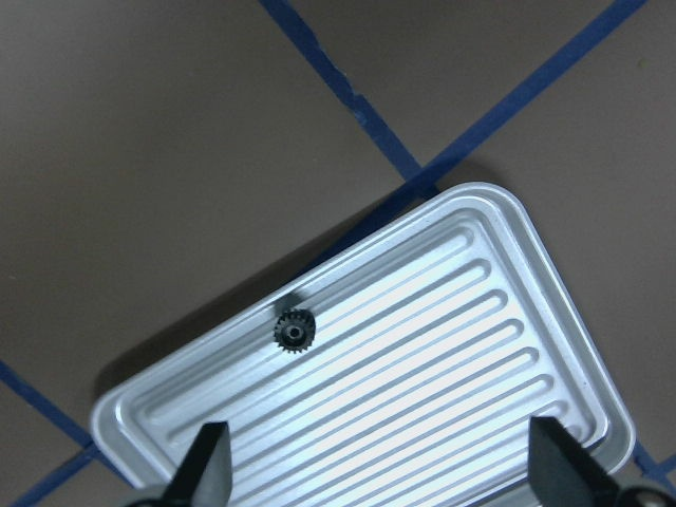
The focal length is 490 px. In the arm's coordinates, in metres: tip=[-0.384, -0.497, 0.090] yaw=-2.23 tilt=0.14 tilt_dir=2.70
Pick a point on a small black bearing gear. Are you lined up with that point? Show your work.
Small black bearing gear: at (294, 330)
Going straight down, the gripper lands at: (356, 314)
Gap right in the picture ≈ -0.033 m
Gap up in the picture ≈ -0.004 m
Picture right, in the arm's axes = (cos(yaw), sin(yaw)) = (cos(-2.23), sin(-2.23)) = (-0.612, -0.790)
Picture up, in the arm's axes = (-sin(yaw), cos(yaw)) = (0.790, -0.612)
Move = gap right * picture right + gap up * picture up = -0.033 * (-0.612, -0.790) + (-0.004) * (0.790, -0.612) = (0.017, 0.029) m
Target = tip + move = (-0.384, -0.497) + (0.017, 0.029) = (-0.367, -0.468) m
Length of the move = sqrt(0.017^2 + 0.029^2) = 0.034 m
Lined up (within 0.02 m)? 0.034 >= 0.02, so no
